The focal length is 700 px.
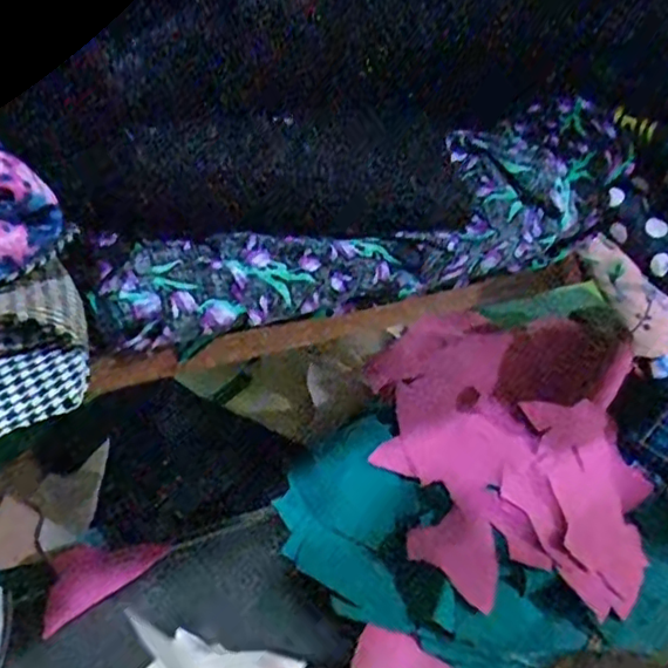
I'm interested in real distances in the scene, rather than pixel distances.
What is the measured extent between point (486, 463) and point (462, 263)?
0.333 meters

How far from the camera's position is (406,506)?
0.493m

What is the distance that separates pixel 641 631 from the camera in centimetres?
45.1

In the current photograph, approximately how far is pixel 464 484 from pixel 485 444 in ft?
0.157

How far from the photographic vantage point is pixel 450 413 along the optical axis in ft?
1.873

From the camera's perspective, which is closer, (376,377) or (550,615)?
(550,615)

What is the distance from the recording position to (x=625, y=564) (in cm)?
48.8

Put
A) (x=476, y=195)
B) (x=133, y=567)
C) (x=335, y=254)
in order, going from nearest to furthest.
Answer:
(x=335, y=254) → (x=476, y=195) → (x=133, y=567)

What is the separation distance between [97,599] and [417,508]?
21.7cm

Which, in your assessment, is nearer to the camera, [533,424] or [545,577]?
[545,577]

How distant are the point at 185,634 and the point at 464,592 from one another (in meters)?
0.174

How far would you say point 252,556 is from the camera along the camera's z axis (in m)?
0.449

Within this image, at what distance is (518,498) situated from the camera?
0.501 metres

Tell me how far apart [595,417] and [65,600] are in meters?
0.418

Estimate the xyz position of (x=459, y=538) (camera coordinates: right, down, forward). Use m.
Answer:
(0.085, 0.139, 0.474)

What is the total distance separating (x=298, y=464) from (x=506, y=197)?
33.0cm

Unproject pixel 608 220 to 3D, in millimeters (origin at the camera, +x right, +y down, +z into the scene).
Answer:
(122, -50, 309)

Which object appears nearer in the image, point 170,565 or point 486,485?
point 170,565

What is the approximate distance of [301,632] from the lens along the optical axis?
0.404 metres

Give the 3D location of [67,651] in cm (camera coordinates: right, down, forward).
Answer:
(-14.5, 17.3, 38.1)

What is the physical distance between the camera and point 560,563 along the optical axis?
0.468 meters

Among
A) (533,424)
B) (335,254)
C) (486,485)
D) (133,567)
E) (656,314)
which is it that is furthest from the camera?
(533,424)

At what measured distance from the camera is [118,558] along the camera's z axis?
17.63 inches
